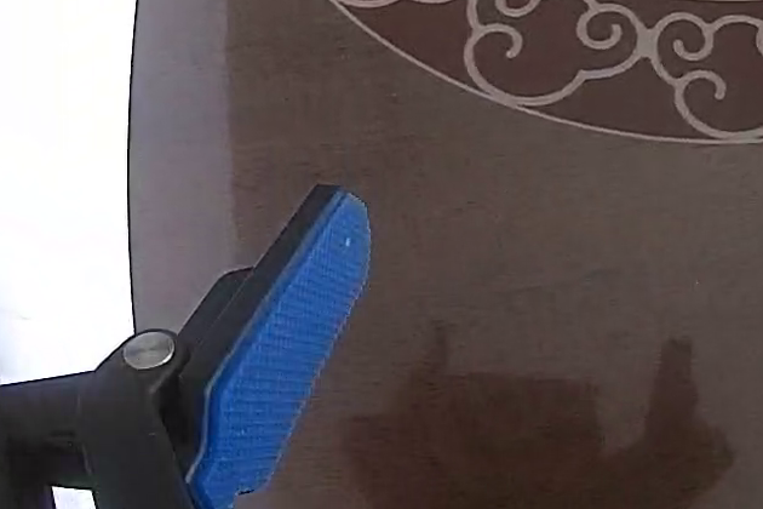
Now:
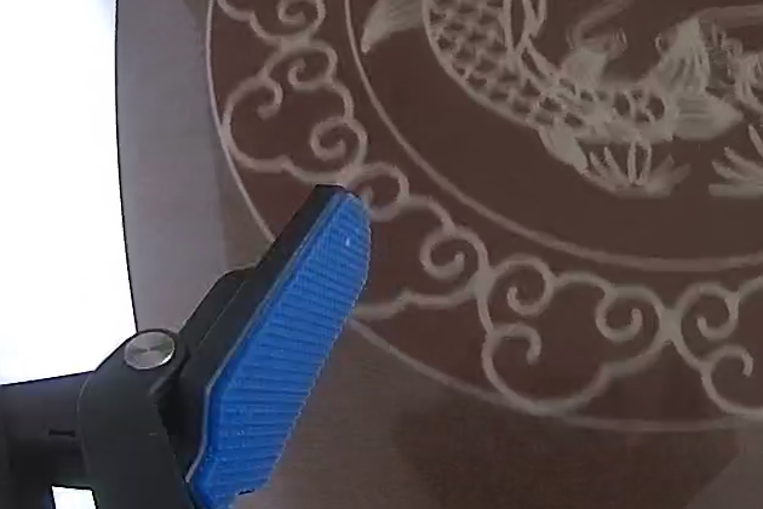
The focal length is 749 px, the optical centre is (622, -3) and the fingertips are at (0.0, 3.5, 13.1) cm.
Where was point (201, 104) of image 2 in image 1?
out of view
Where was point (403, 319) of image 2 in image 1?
[395, 9]
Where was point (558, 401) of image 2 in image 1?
[534, 98]
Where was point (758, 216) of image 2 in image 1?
out of view
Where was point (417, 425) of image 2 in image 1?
[390, 110]
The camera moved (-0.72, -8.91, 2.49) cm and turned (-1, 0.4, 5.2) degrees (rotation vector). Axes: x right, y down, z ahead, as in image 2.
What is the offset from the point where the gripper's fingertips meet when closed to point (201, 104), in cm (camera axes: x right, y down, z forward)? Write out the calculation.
Same point in image 1: out of view, so can't triangulate
Depth ≈ 23.0 cm
Right of the camera ≈ -14.7 cm
Down from the camera ≈ 3.7 cm
Offset = (right, down, depth) − fingertips = (-14.7, 3.7, 23.0) − (0.0, 3.5, 13.1) = (-14.7, 0.2, 9.9) cm
Between the fingers? no
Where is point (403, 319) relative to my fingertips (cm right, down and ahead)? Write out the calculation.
Same point in image 1: (395, 9)
Lens distortion: too large to triangulate
Depth ≈ 20.3 cm
Right of the camera ≈ -6.6 cm
Down from the camera ≈ 9.6 cm
Offset = (right, down, depth) − fingertips = (-6.6, 9.6, 20.3) − (0.0, 3.5, 13.1) = (-6.6, 6.1, 7.2) cm
Between the fingers? no
